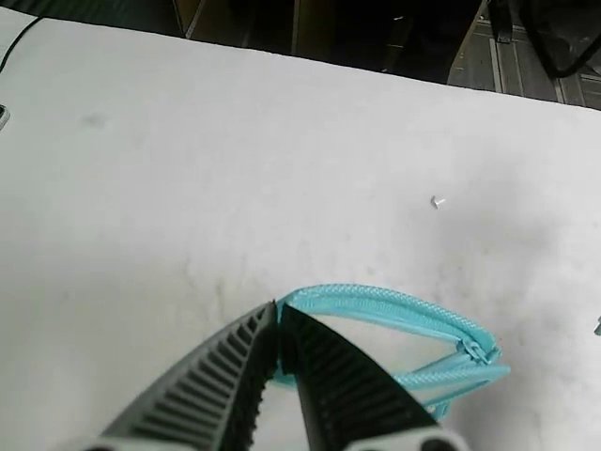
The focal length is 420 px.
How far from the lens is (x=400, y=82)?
54.0 cm

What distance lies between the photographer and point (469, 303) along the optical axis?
397 mm

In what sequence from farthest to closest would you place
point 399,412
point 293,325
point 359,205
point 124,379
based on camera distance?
point 359,205 → point 124,379 → point 293,325 → point 399,412

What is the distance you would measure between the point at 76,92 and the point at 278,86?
0.234 metres

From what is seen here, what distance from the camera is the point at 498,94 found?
1.777 feet

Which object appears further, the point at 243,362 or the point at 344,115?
the point at 344,115

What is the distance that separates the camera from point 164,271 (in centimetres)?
39.1

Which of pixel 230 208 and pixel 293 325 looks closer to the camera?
pixel 293 325

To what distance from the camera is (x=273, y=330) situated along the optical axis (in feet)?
0.429

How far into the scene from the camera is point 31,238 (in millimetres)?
398

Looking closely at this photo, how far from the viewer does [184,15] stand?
3.721ft

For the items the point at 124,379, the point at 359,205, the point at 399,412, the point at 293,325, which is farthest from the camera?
the point at 359,205

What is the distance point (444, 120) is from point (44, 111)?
0.461 meters

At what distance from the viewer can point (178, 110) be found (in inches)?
19.30

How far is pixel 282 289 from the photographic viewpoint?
15.36 inches

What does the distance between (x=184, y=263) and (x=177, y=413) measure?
319 mm

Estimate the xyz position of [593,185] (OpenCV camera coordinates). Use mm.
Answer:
(330, -45, 479)

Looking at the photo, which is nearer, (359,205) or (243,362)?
(243,362)

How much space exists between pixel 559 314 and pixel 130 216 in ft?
1.375

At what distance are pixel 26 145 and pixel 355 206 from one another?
0.353 metres

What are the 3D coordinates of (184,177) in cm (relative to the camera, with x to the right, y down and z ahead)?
(-12.1, -5.1, 44.5)

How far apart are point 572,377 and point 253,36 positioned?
141.6cm

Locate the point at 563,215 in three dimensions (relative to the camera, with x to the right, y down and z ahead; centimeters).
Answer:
(28.2, -1.1, 45.5)
